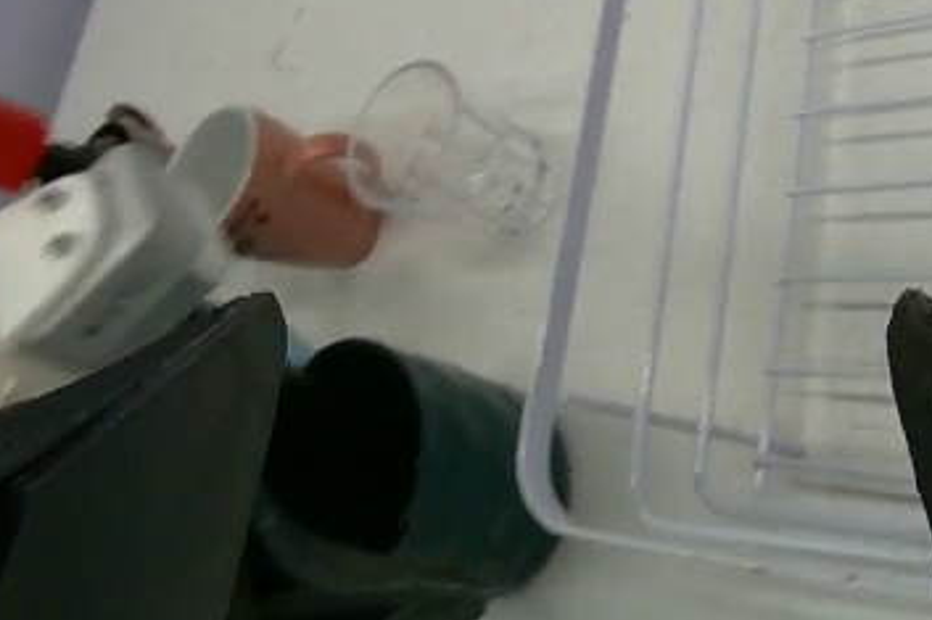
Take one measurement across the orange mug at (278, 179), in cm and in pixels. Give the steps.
True size: about 5.9 cm
Edge pixels: (258, 256), (292, 131)
Size in the image = sqrt((292 - 258)^2 + (256 - 131)^2) = 130 px
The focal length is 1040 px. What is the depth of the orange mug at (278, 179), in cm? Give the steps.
Distance = focal length * true size / size in the image = 1040 * 5.9 / 130 = 47.2 cm
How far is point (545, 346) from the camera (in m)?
0.273
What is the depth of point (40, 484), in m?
0.083
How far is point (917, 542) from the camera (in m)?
0.310
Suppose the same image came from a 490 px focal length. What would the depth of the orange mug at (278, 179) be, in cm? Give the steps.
Distance = focal length * true size / size in the image = 490 * 5.9 / 130 = 22.2 cm
